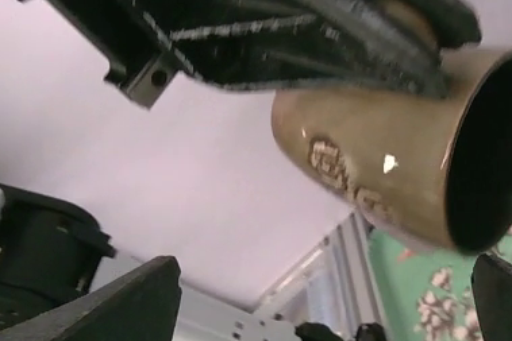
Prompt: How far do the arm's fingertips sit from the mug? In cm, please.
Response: 4.1 cm

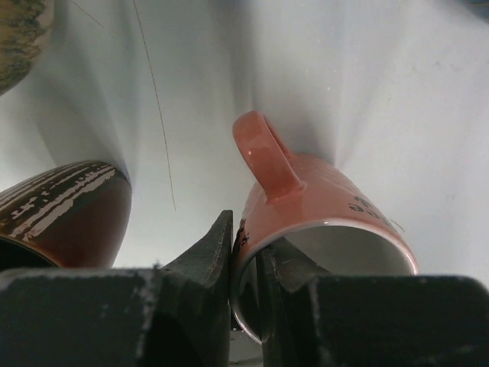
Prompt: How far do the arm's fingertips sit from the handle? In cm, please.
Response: 5.5 cm

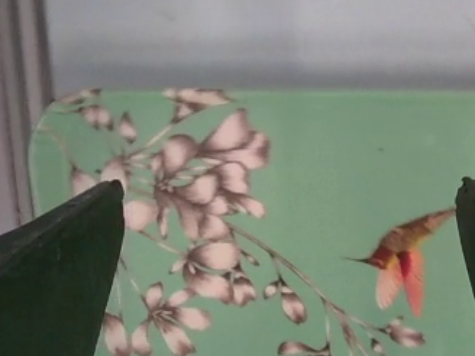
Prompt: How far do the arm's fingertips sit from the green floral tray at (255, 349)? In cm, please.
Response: 21.9 cm

